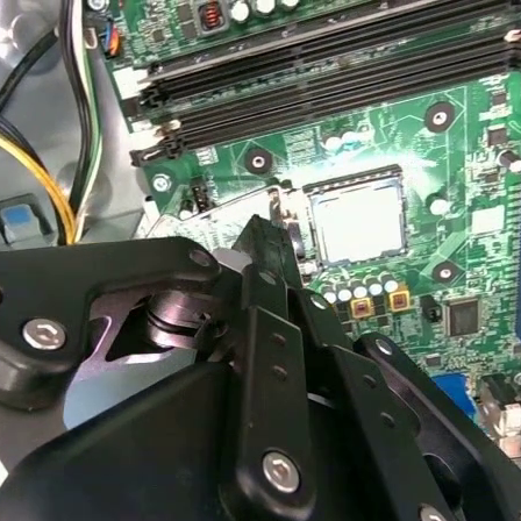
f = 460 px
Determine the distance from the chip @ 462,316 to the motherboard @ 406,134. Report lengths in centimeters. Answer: It's about 10.2 centimeters.
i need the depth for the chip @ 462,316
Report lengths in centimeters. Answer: The camera is 23.4 centimeters from the chip @ 462,316.
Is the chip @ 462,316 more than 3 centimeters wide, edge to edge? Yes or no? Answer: No
